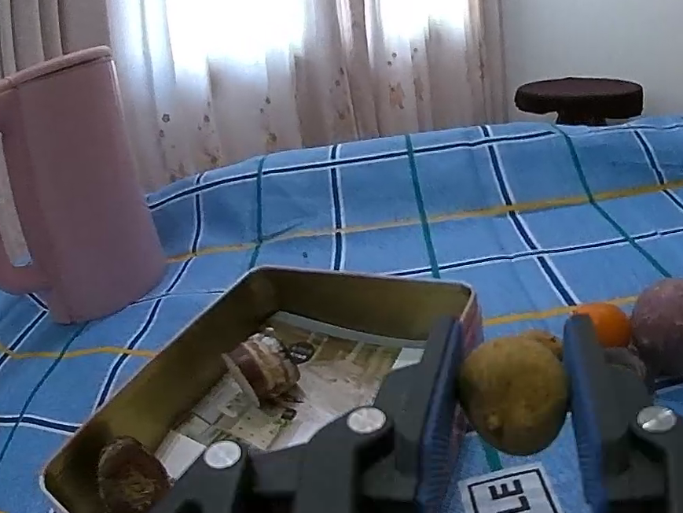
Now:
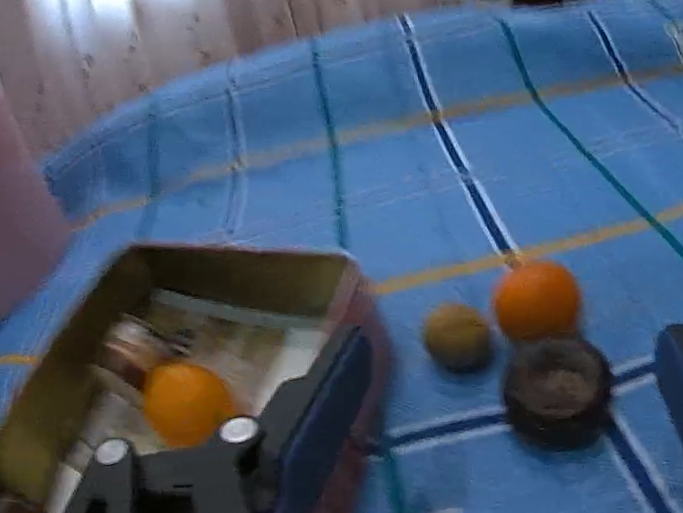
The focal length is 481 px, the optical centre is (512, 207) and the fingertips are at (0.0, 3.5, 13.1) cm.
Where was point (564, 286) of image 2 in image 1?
[621, 317]
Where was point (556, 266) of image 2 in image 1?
[616, 308]
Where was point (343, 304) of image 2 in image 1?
[467, 318]
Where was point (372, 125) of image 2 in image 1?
[455, 210]
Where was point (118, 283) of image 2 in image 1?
[243, 298]
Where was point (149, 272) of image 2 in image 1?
[274, 293]
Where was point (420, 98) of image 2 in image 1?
[497, 191]
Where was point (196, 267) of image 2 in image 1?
[320, 292]
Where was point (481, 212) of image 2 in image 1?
[550, 277]
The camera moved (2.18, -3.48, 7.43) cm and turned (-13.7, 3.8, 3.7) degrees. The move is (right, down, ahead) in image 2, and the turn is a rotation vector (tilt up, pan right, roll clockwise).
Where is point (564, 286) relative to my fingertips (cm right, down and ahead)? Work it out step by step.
Match in image 1: (621, 317)
Lens distortion: small
Without the rotation = (621, 317) rotated by (13.7, -3.8, -3.7) degrees = (589, 194)
Disparity in y = 194 - 286 = -92 px
Pixels from centre = 194 - 207 = -13 px
Depth = (focal length × move down - pixels from centre × move ahead) / disparity = (481 × (-3.48) - (-13) × 7.43) / (-92) = (-1673.88 - (-96.59)) / (-92) = -1577.29 / (-92) = 17.1 cm
Right of the camera = (x - centre x) × depth / focal length = (564 - 512) × 17.1 / 481 = 1.8 cm
Down from the camera = (y - centre y) × depth / focal length = (286 - 207) × 17.1 / 481 = 2.8 cm
From the fingertips = (right, down, depth) - fingertips = (1.8, 2.8, 17.1) - (0.0, 3.5, 13.1) = (1.8, -0.7, 4.0) cm
If I closed now, would that point be between the fingertips? no
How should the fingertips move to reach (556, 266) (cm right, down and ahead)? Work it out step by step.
Match in image 1: (616, 308)
Lens distortion: small
Without the rotation = (616, 308) rotated by (13.7, -3.8, -3.7) degrees = (584, 185)
Disparity in y = 185 - 266 = -81 px
Pixels from centre = 185 - 207 = -22 px
Depth = (focal length × move down - pixels from centre × move ahead) / disparity = (481 × (-3.48) - (-22) × 7.43) / (-81) = (-1673.88 - (-163.46)) / (-81) = -1510.42 / (-81) = 18.6 cm
Right of the camera = (x - centre x) × depth / focal length = (556 - 512) × 18.6 / 481 = 1.7 cm
Down from the camera = (y - centre y) × depth / focal length = (266 - 207) × 18.6 / 481 = 2.3 cm
From the fingertips = (right, down, depth) - fingertips = (1.7, 2.3, 18.6) - (0.0, 3.5, 13.1) = (1.7, -1.2, 5.5) cm
If I closed now, would that point be between the fingertips? no
